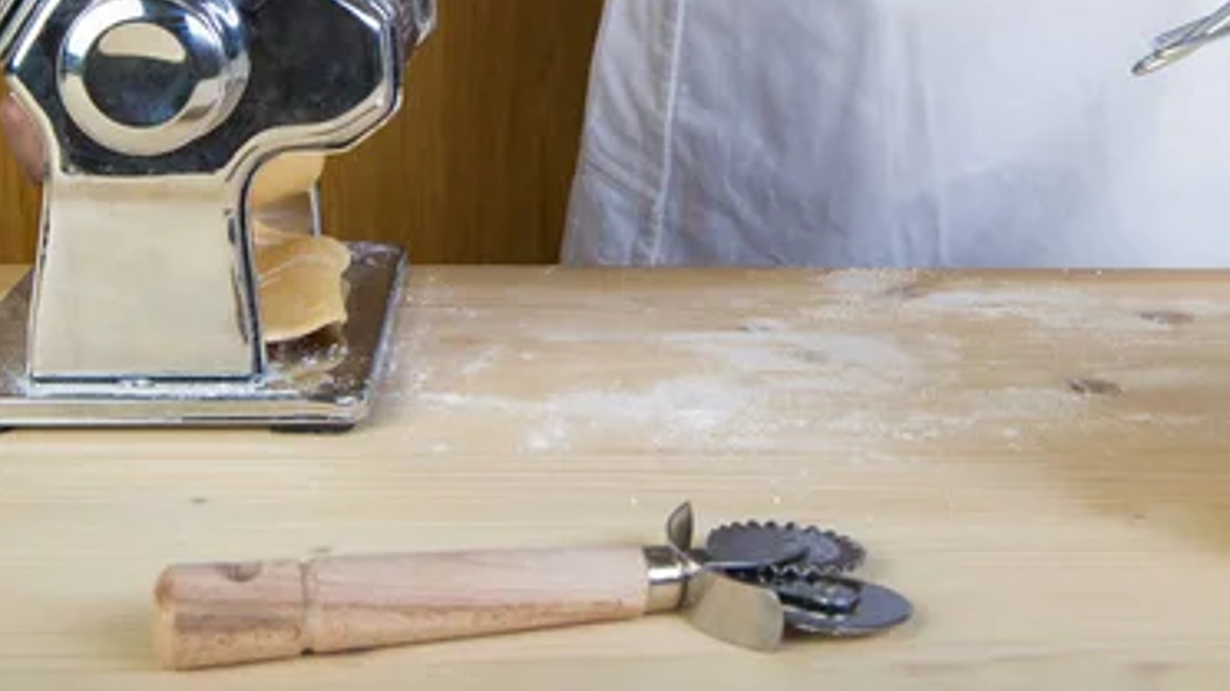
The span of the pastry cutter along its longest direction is 0.176 m.
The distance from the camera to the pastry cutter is 0.871 m.
